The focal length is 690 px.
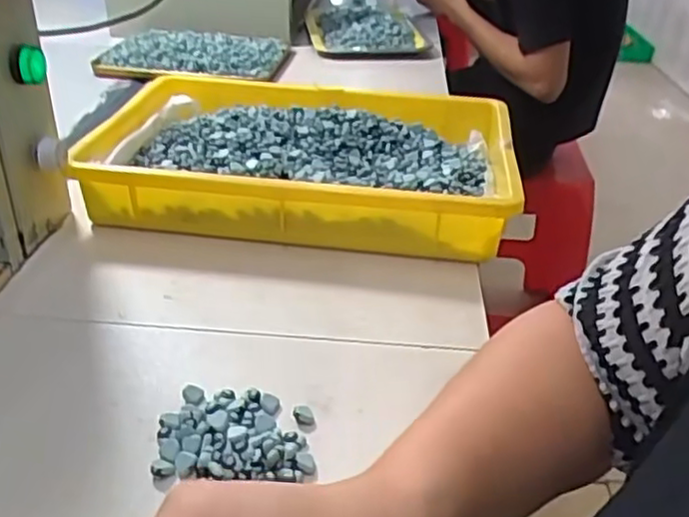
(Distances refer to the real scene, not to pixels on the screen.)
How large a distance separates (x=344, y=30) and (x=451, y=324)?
0.774m

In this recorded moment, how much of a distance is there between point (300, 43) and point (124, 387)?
30.90 inches

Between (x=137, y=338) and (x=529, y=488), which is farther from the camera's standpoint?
(x=137, y=338)

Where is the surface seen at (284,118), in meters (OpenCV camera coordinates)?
(-0.060, -0.140, 0.691)

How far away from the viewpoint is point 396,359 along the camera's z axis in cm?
46.0

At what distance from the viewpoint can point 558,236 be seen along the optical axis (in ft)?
5.486

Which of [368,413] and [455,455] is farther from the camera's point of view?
[368,413]

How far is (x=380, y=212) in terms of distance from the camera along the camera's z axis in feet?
1.751

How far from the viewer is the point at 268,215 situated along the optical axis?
56.0 cm

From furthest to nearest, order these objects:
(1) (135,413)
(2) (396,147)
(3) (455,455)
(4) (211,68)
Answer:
(4) (211,68)
(2) (396,147)
(1) (135,413)
(3) (455,455)

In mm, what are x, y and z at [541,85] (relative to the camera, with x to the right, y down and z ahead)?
(327, -287, 1148)

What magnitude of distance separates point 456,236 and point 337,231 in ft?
0.313

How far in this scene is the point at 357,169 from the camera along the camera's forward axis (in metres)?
0.663

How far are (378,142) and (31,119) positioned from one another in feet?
1.064

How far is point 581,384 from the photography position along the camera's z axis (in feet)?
1.097

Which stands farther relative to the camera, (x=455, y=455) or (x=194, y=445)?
(x=194, y=445)

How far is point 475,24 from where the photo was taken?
120.5 cm

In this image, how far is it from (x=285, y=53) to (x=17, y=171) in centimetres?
62.2

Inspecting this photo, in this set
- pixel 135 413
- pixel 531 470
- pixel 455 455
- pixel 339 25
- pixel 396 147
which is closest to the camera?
pixel 455 455

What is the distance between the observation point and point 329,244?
57.0cm

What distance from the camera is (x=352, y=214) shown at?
0.540m

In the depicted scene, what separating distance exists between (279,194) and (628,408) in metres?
0.306

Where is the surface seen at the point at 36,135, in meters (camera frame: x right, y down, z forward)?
(-0.234, -0.094, 0.525)
